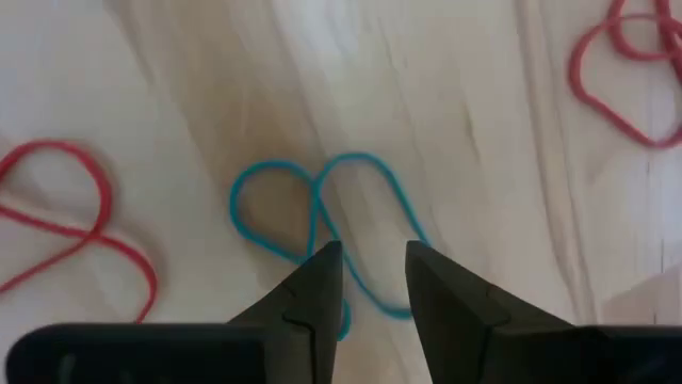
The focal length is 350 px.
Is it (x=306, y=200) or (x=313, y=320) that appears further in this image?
(x=306, y=200)

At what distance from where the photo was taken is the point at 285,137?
4.30 inches

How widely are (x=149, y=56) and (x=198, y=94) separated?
16 mm

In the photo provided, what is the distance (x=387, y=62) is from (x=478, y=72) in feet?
0.110

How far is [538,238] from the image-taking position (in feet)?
0.463

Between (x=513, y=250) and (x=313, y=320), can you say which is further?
(x=513, y=250)

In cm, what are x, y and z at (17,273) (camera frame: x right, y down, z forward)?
(-9.6, 2.3, 10.1)

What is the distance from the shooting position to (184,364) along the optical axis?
36 millimetres

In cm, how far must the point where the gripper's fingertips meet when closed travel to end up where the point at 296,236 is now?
2.8

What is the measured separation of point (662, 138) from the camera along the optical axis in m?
0.143

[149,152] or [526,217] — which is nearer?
[149,152]

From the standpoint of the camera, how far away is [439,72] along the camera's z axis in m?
0.115

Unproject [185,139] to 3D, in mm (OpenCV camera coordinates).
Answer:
(-47, -16, 103)

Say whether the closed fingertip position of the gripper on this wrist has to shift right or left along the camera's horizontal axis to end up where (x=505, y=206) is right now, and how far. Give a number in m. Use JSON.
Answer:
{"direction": "right", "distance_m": 0.053}

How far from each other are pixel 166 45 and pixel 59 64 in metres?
0.028

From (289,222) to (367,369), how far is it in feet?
0.229

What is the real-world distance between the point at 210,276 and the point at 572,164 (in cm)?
14.2

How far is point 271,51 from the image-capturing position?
10.2cm

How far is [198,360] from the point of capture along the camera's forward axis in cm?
3.6

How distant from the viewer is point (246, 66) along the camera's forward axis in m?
0.102

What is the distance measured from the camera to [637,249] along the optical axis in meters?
0.155

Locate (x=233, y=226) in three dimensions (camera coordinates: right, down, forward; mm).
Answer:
(-35, 11, 112)

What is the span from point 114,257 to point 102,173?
0.026 metres

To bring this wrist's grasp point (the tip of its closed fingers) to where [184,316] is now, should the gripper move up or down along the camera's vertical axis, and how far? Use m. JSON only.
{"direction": "down", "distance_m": 0.022}

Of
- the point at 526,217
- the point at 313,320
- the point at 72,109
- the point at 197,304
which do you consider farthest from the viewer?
the point at 526,217

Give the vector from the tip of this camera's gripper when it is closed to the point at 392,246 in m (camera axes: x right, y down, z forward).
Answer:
(0.008, 0.001, 0.018)

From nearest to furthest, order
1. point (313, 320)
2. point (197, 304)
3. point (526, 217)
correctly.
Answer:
point (313, 320) → point (197, 304) → point (526, 217)
